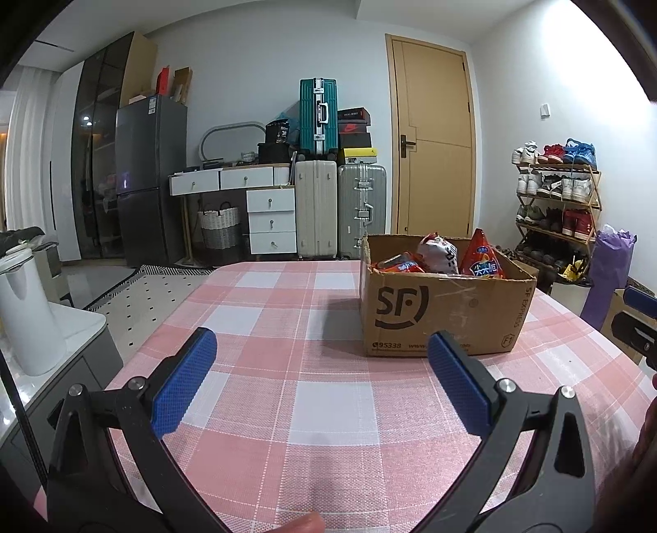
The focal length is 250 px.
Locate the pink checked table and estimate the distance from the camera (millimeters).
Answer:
(288, 328), 380 millimeters

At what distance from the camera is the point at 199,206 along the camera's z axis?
7.016 feet

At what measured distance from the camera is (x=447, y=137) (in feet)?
8.492

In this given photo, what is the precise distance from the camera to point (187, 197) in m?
2.155

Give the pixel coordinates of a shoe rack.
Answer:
(554, 193)

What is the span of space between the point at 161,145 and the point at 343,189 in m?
1.714

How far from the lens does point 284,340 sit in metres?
0.350

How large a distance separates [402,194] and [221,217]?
2.014 meters

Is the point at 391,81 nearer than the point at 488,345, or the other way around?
the point at 488,345

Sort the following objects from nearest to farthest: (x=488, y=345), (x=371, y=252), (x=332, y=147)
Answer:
(x=488, y=345), (x=371, y=252), (x=332, y=147)

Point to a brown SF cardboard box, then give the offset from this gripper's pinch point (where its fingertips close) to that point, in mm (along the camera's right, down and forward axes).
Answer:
(444, 316), offset (145, 36, 143)

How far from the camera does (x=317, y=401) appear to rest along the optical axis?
24.0cm

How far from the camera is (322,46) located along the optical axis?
201.7 cm

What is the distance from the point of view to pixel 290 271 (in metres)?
0.625

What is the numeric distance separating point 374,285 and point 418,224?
2927 millimetres

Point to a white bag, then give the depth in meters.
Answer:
(439, 252), 0.315 meters

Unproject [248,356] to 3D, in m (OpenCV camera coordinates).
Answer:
(-0.100, 0.132, 0.310)

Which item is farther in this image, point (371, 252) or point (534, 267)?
point (534, 267)

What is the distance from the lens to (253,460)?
0.530 feet

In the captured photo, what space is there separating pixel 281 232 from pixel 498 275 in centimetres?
200.5

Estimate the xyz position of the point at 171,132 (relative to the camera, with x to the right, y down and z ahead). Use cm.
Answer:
(-145.1, -119.8, 187.5)

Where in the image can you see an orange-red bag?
(400,267)

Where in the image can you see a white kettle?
[25, 312]
